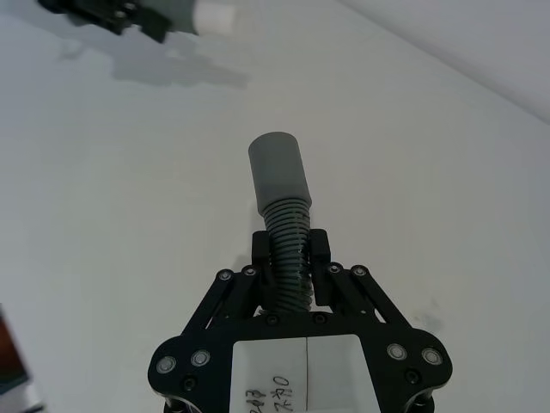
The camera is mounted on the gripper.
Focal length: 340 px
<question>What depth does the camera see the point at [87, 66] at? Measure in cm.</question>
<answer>I'd say 33.1 cm.</answer>
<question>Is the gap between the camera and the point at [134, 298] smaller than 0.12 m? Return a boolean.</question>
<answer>False</answer>
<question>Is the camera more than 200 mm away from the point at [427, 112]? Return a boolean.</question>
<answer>True</answer>
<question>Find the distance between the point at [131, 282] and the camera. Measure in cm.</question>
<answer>Depth: 22.7 cm.</answer>
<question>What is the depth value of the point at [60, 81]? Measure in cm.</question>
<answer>The camera is 32.0 cm from the point at [60, 81].</answer>
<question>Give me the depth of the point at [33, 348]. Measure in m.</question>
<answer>0.204 m from the camera.</answer>
